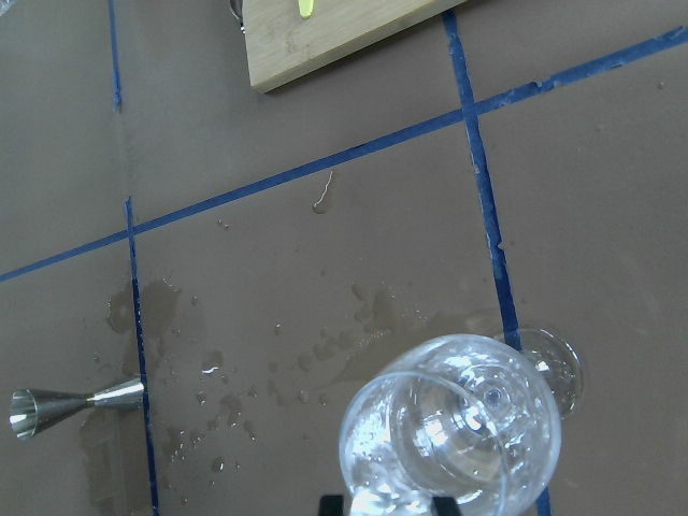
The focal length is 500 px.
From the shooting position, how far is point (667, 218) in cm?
30.4

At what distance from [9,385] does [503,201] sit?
2.343ft

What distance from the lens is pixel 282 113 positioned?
0.46 m

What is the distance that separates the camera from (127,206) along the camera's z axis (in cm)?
57.6

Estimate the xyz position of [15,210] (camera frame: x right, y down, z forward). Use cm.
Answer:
(-47.1, -6.6, 70.8)

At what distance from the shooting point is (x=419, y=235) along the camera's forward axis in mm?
387

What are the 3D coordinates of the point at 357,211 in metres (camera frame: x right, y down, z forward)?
(0.010, -0.038, 0.417)

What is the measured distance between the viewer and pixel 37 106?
69.1cm

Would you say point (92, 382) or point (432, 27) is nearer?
point (432, 27)

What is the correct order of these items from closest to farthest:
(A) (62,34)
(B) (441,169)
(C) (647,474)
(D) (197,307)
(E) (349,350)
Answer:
(C) (647,474) < (B) (441,169) < (E) (349,350) < (D) (197,307) < (A) (62,34)

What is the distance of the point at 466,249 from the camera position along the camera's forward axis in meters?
0.37

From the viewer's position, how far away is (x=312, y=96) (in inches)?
17.57

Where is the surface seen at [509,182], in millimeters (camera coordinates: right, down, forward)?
(116, -53, 354)

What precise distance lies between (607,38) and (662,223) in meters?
0.13

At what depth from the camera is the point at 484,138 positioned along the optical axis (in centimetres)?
36.4

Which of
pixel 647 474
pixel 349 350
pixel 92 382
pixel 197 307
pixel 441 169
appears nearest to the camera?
pixel 647 474

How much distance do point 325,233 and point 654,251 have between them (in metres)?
0.24

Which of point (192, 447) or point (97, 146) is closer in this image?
point (192, 447)

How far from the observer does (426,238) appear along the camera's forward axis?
0.38 m

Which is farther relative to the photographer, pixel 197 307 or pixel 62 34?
pixel 62 34

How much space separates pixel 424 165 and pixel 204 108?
25.8cm

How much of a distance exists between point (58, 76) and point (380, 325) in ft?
1.88

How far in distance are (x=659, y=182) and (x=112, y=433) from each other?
588 millimetres
